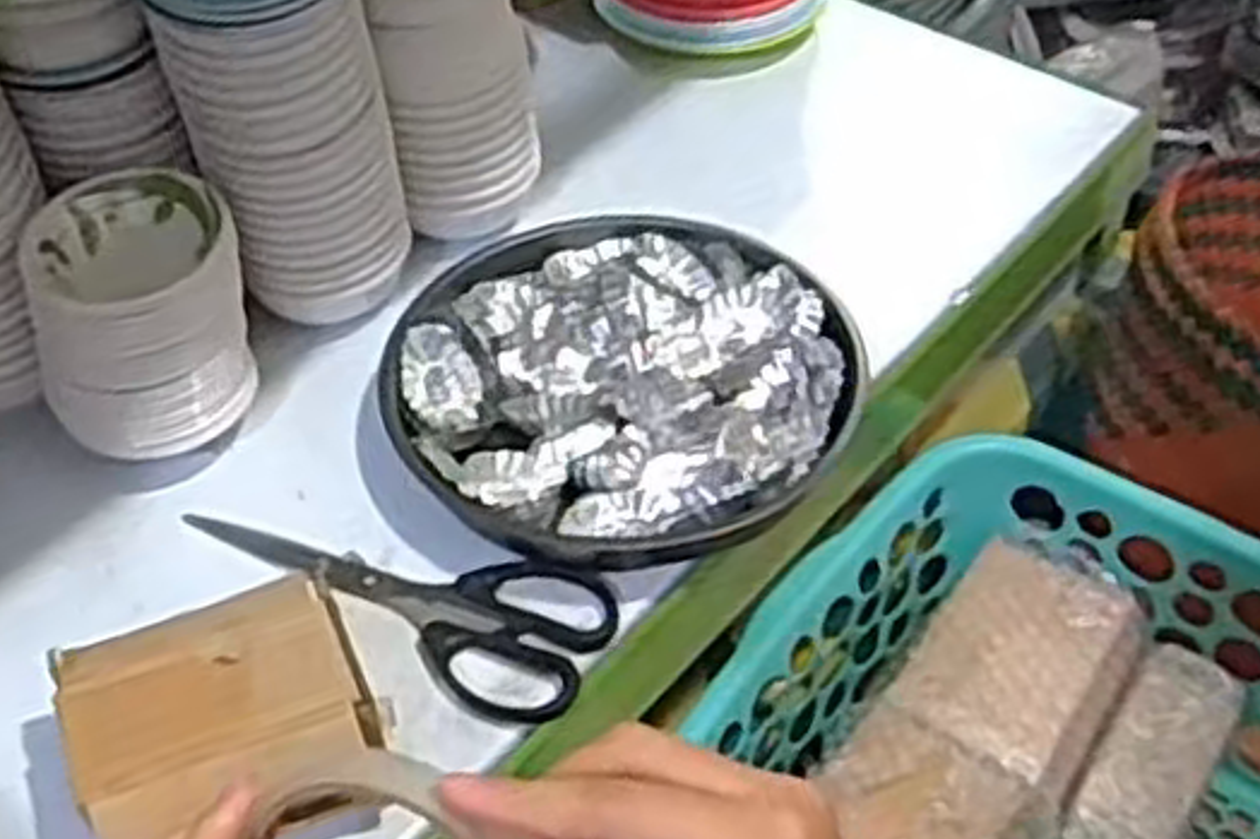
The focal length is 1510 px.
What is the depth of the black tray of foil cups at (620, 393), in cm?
69.7
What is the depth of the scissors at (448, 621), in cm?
63.1
